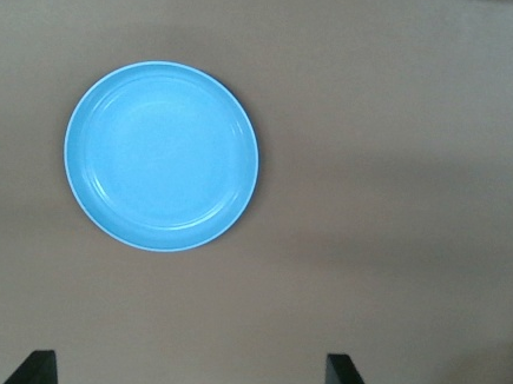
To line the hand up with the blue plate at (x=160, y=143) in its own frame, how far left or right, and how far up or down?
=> 5.4 cm left, then 8.1 cm up
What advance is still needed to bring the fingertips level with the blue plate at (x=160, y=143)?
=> About 32.7 cm
